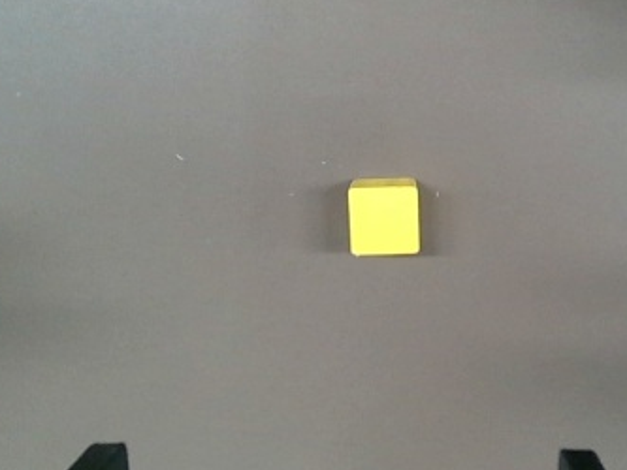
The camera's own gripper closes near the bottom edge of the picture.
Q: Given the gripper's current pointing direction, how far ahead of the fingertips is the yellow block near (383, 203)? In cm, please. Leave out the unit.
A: 36.0
